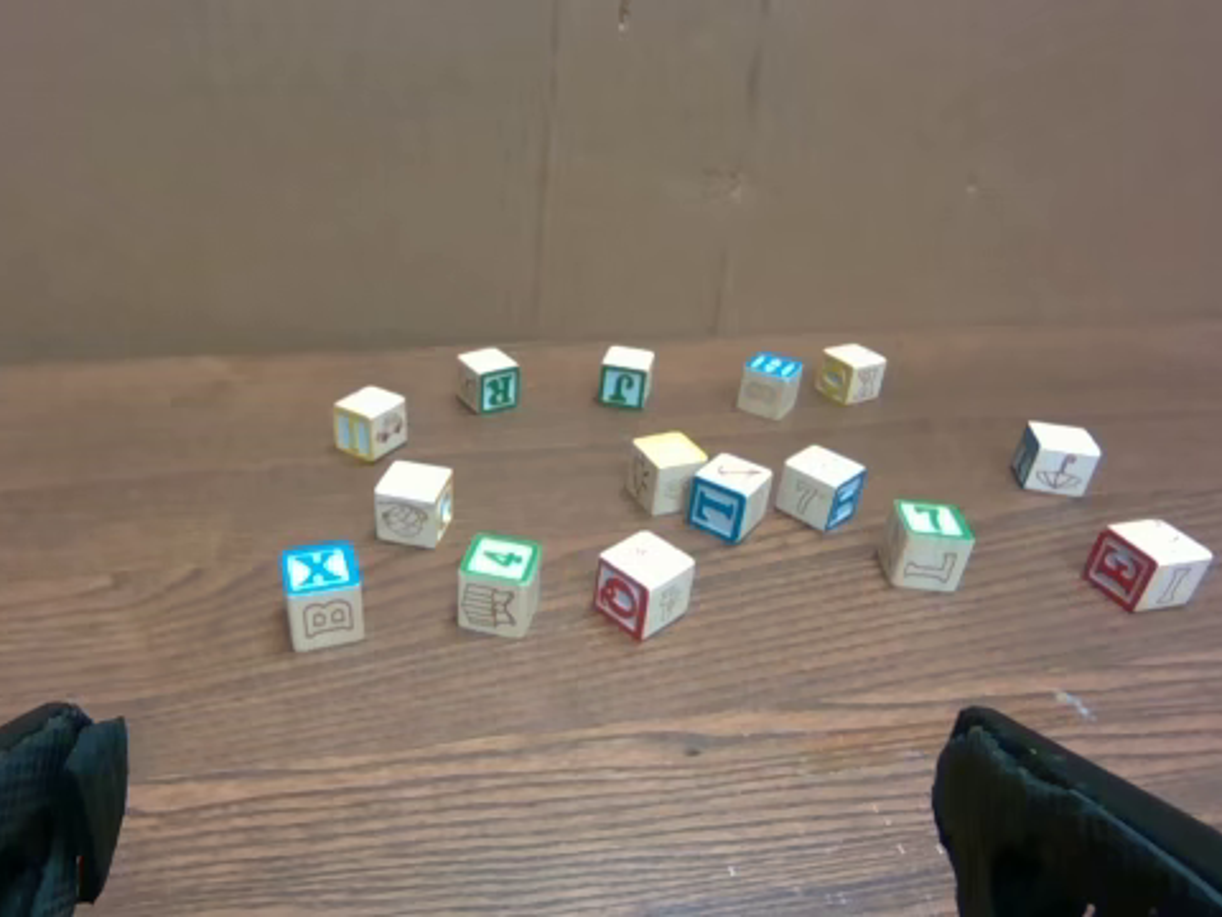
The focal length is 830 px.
| the white block at [413, 487] depth estimate | 40cm. |
| the white block at [413, 487] width | 4cm. |
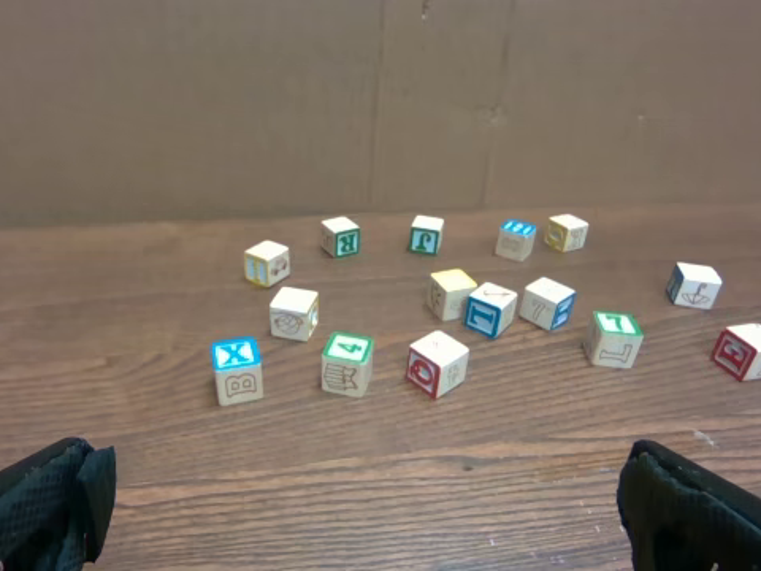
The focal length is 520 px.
| the white block at [438, 356] depth estimate | 35cm. |
